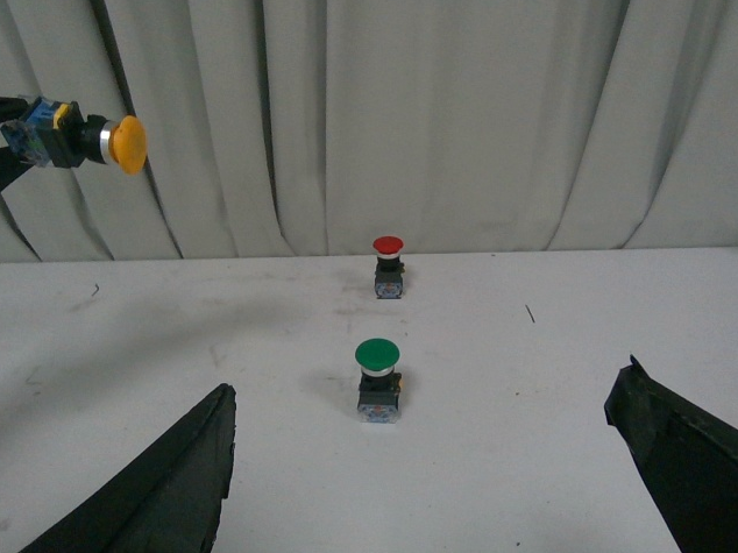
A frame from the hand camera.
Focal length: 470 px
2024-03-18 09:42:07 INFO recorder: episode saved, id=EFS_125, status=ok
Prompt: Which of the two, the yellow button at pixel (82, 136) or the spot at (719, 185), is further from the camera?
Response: the spot at (719, 185)

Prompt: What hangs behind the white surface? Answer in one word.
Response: Curtain

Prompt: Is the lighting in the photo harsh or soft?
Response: The lighting is soft and fairly even, with only faint shadows.

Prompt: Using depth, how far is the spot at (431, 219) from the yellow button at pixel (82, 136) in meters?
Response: 0.462 m

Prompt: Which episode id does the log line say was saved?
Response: EFS_125

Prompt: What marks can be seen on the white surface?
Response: It has faint grey smudges and a few small dark marks.

